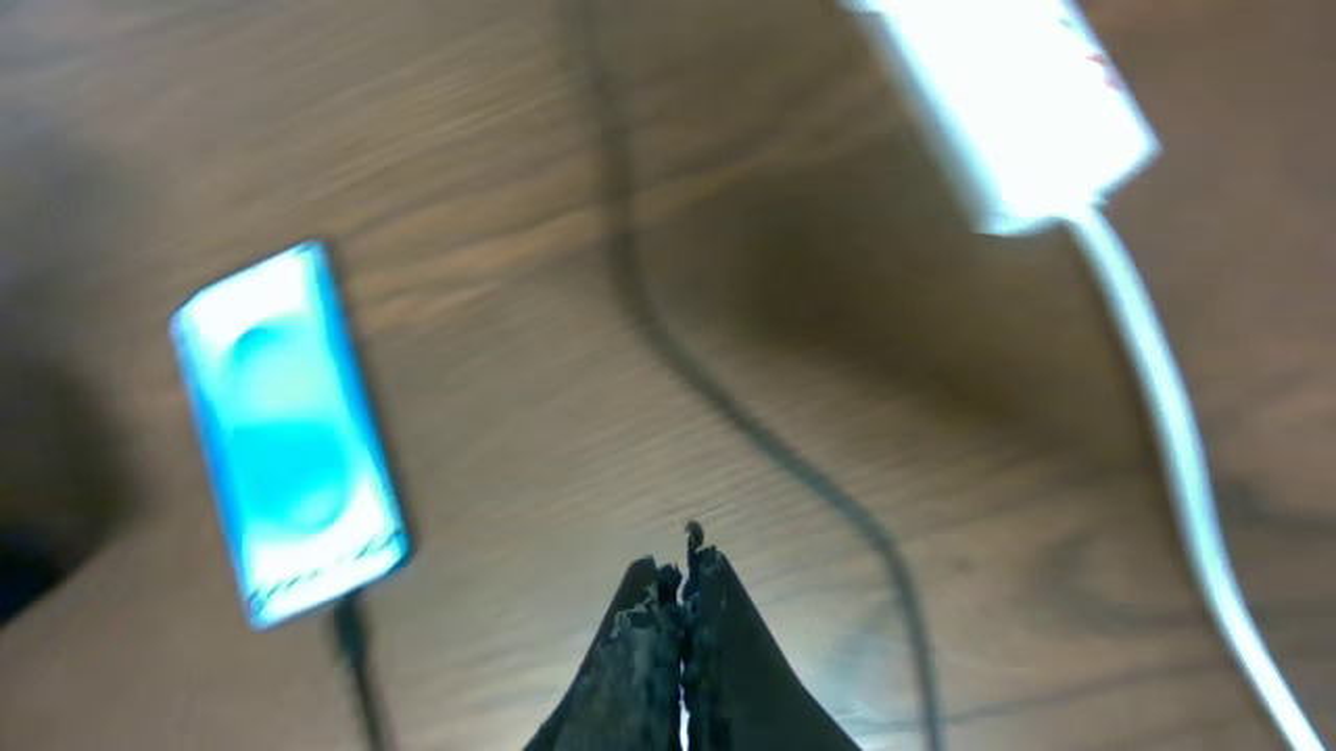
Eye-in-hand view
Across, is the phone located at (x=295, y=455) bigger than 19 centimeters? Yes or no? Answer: No
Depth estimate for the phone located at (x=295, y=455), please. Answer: 29.4 centimeters
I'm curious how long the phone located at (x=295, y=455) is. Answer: 15.8 centimeters
